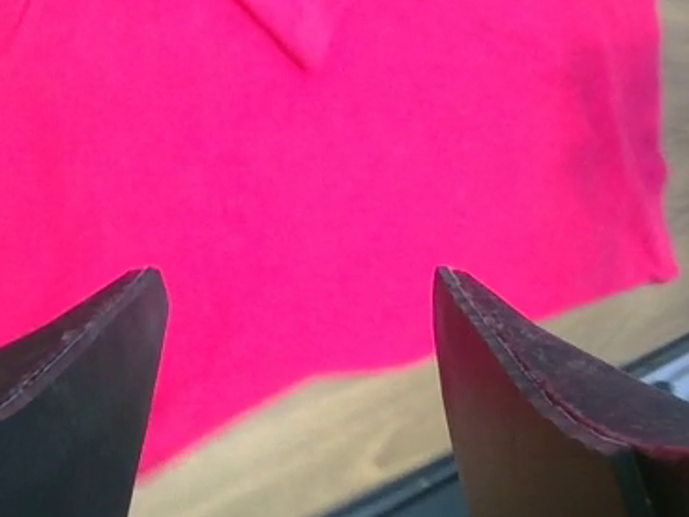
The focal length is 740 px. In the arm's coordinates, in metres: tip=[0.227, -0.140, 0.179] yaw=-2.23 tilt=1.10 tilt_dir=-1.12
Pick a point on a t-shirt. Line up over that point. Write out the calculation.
T-shirt: at (281, 27)
Spot straight below the gripper: (26, 258)
Offset right in the picture ≈ 0.124 m
Offset up in the picture ≈ 0.109 m
Picture right, in the arm's axes = (cos(yaw), sin(yaw)) = (cos(-2.23), sin(-2.23)) = (-0.612, -0.790)
Picture up, in the arm's axes = (-sin(yaw), cos(yaw)) = (0.790, -0.612)
Move = offset right * picture right + offset up * picture up = 0.124 * (-0.612, -0.790) + 0.109 * (0.790, -0.612) = (0.010, -0.165) m
Goal = tip + move = (0.227, -0.140) + (0.010, -0.165) = (0.237, -0.305) m
Distance to move = sqrt(0.010^2 + (-0.165)^2) = 0.165 m
Lined up before the move (within 0.02 m)? 0.165 >= 0.02, so no
